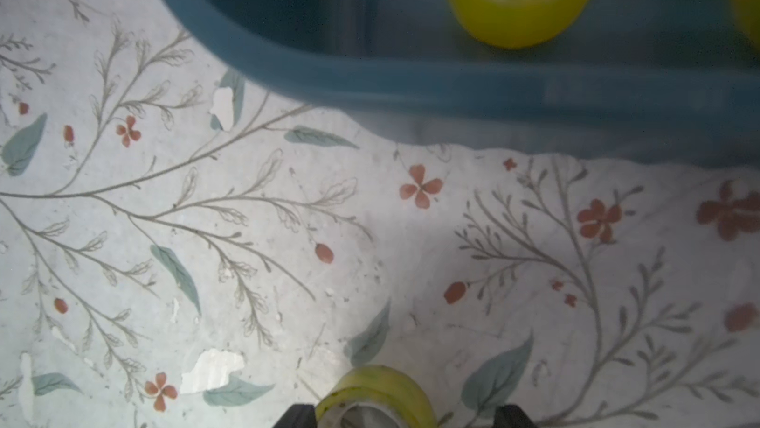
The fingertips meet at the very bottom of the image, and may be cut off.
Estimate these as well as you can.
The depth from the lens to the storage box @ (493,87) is 1.6 in.
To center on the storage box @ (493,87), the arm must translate right.
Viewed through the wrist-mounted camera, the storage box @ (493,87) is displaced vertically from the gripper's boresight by 3.4 in up.
